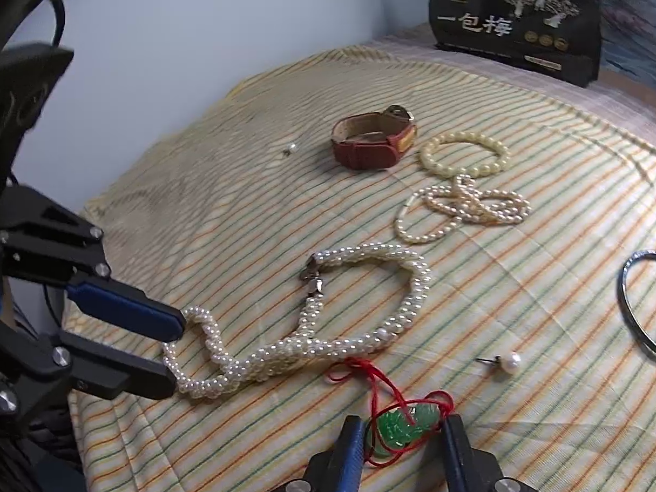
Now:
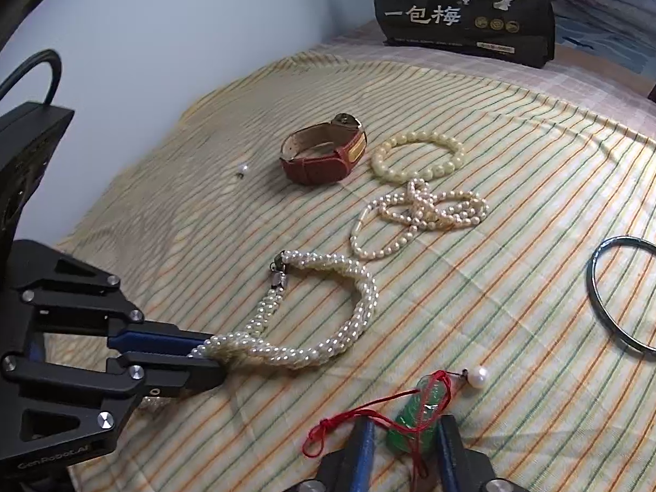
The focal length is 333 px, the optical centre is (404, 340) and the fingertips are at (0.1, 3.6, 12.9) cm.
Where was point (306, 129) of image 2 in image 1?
[358, 116]
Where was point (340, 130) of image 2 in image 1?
[391, 121]
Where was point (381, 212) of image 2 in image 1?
[427, 201]
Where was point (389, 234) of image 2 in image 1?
[434, 221]
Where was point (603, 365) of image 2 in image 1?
[628, 367]
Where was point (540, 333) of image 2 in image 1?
[572, 330]
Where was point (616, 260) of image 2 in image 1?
[646, 272]
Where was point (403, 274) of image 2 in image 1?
[444, 260]
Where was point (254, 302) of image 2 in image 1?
[293, 269]
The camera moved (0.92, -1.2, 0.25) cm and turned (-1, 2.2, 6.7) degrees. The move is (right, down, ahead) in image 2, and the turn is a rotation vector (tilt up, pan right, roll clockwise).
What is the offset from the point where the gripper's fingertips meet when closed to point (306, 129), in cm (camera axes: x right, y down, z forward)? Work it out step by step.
Match in image 1: (358, 116)
Lens distortion: too large to triangulate
Estimated depth ~ 19.6 cm
Right of the camera ~ -7.0 cm
Down from the camera ~ -15.0 cm
From the fingertips = (right, down, depth) - fingertips = (-7.0, -15.0, 19.6) - (0.1, 3.6, 12.9) = (-7.1, -18.6, 6.7) cm
Between the fingers? no
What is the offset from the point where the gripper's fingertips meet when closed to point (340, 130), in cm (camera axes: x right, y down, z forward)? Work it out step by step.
Match in image 1: (391, 121)
Lens distortion: too large to triangulate
Estimated depth ~ 19.2 cm
Right of the camera ~ -4.4 cm
Down from the camera ~ -14.3 cm
From the fingertips = (right, down, depth) - fingertips = (-4.4, -14.3, 19.2) - (0.1, 3.6, 12.9) = (-4.5, -17.9, 6.3) cm
Between the fingers? no
